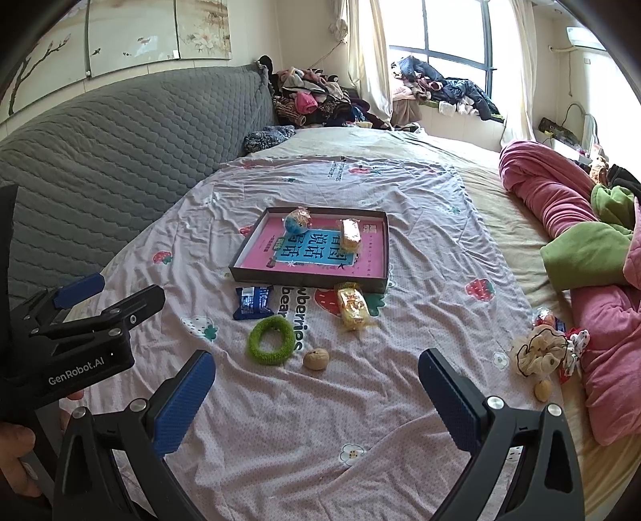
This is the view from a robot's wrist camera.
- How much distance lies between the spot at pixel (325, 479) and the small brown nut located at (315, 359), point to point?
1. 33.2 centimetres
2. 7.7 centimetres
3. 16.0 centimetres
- 3. 16.0 centimetres
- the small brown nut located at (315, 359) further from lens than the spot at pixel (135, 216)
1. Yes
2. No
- 2. No
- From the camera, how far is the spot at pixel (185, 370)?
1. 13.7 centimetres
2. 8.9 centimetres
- 2. 8.9 centimetres
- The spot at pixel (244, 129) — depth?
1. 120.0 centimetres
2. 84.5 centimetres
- 1. 120.0 centimetres
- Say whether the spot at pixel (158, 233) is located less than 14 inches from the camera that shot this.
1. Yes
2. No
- 2. No
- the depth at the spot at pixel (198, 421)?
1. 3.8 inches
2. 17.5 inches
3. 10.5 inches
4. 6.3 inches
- 3. 10.5 inches
